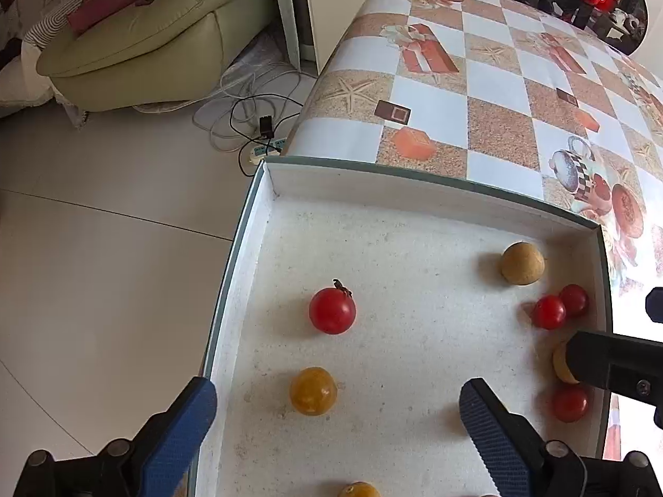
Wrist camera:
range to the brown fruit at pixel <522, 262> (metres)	0.156
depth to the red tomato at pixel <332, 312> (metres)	0.155
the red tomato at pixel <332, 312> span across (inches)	0.9
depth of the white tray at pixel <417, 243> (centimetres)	18.2
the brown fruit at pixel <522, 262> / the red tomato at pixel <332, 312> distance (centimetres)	10.6
